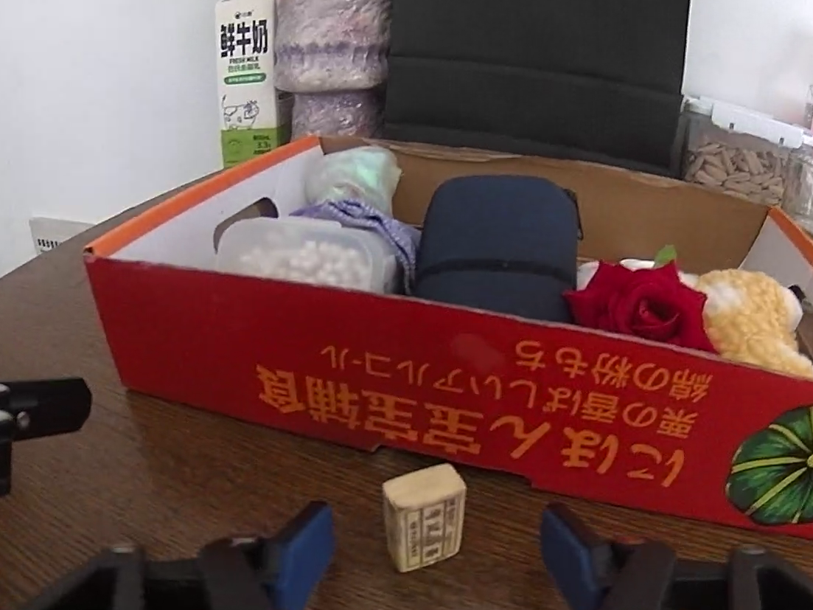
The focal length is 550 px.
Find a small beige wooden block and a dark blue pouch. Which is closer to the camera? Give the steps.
Small beige wooden block: pixel (423, 528), depth ≈ 15.8 cm
Dark blue pouch: pixel (495, 250), depth ≈ 22.5 cm
Comparison: 15.8 < 22.5
Closer to the camera: small beige wooden block
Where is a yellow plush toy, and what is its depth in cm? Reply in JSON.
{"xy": [749, 313], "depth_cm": 19.9}
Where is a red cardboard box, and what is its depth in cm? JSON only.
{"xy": [510, 412], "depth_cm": 17.6}
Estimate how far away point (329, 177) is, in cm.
32.5
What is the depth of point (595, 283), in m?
0.204
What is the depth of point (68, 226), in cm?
92.3
